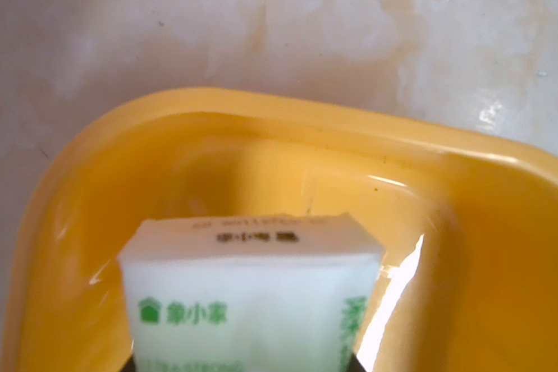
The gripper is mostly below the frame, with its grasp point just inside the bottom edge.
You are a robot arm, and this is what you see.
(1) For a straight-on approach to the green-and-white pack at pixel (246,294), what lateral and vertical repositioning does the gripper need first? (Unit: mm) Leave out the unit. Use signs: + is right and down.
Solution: [1, -40]
